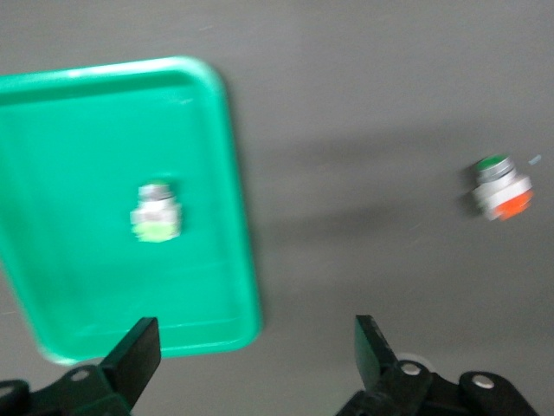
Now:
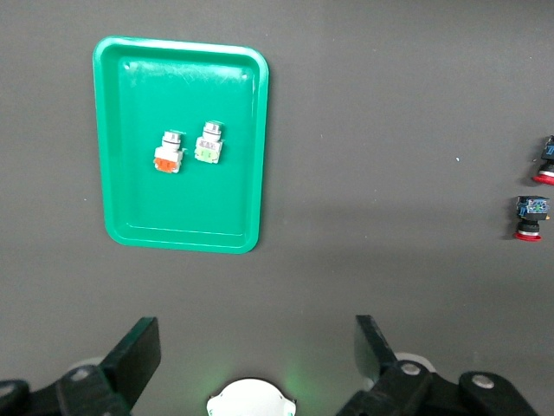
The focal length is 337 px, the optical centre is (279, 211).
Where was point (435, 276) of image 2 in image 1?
[517, 320]
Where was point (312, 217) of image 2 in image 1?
[330, 279]
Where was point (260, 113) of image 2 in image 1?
[221, 156]
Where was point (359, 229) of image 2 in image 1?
[400, 281]
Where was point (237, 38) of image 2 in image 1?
[161, 43]
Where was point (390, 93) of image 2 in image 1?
[420, 79]
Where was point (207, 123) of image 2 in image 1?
[144, 186]
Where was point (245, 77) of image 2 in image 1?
[187, 102]
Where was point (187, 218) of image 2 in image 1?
[157, 312]
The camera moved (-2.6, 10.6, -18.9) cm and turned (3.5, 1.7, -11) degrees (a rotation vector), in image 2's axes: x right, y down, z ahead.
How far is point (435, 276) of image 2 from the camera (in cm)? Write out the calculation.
Match in image 1: (517, 320)
Lens distortion: small
Without the rotation = (517, 320) rotated by (-3.5, -1.7, 11) degrees = (481, 384)
Disparity in y = 384 − 276 = 108 px
Pixels from centre = 384 − 211 = 173 px
Depth = (focal length × move down − pixels from centre × move ahead) ÷ disparity = (337 × 10.6 − 173 × (-18.9)) ÷ 108 = (3572.2 − (-3269.7)) ÷ 108 = 6841.9 ÷ 108 = 63.4 cm
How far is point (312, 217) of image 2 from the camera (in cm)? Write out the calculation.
Match in image 1: (330, 279)
Lens distortion: small
Without the rotation = (330, 279) rotated by (-3.5, -1.7, 11) degrees = (305, 308)
Disparity in y = 308 − 217 = 91 px
Pixels from centre = 308 − 211 = 97 px
Depth = (focal length × move down − pixels from centre × move ahead) ÷ disparity = (337 × 10.6 − 97 × (-18.9)) ÷ 91 = (3572.2 − (-1833.3)) ÷ 91 = 5405.5 ÷ 91 = 59.4 cm
